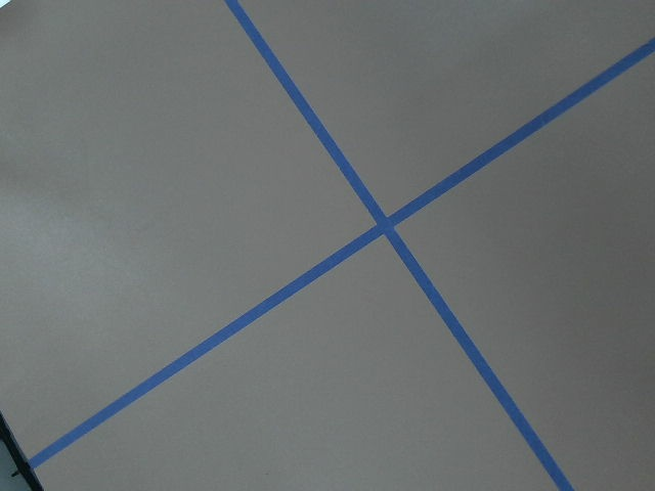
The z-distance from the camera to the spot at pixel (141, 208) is 0.45 m.
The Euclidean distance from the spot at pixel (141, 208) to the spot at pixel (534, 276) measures 0.36 m.
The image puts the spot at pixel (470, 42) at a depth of 0.42 m.
